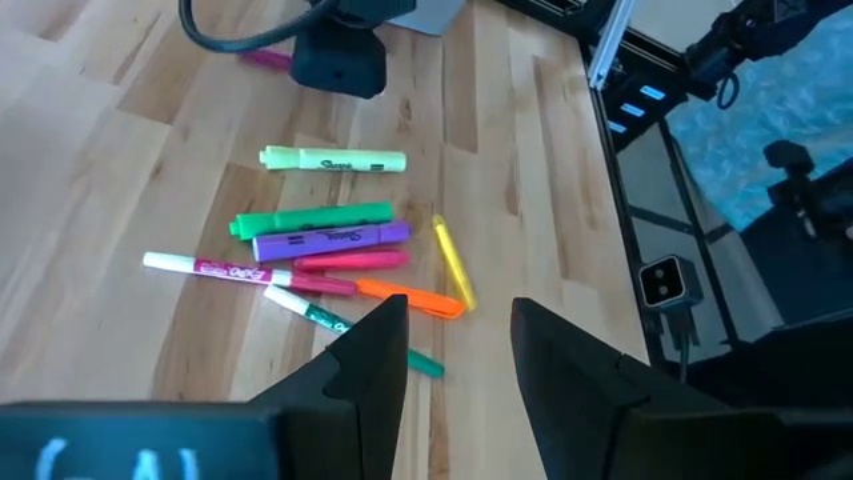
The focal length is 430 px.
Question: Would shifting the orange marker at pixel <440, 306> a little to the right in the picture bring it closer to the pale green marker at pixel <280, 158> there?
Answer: No.

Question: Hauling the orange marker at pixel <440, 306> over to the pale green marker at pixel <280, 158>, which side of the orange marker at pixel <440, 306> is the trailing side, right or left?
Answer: Right.

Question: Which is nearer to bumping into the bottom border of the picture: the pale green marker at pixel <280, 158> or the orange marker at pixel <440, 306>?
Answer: The orange marker.

